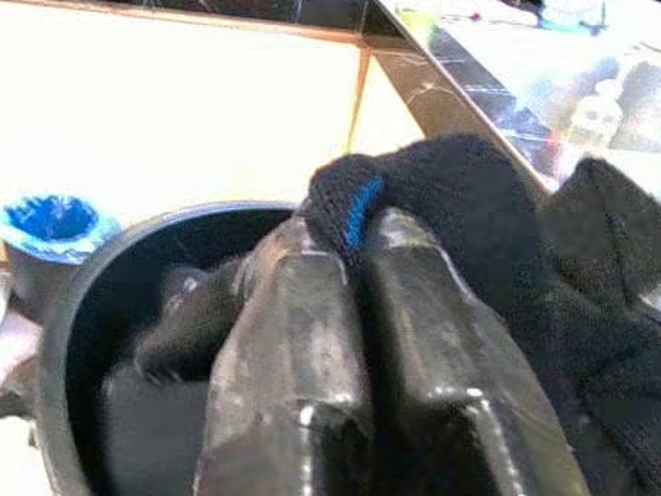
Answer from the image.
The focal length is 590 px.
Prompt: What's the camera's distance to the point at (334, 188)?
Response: 9 cm

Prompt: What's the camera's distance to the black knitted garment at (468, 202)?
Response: 10 cm

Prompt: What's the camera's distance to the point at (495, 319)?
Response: 7 cm

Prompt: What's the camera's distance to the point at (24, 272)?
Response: 96 cm

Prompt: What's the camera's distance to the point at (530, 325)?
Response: 10 cm

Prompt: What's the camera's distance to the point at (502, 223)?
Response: 10 cm

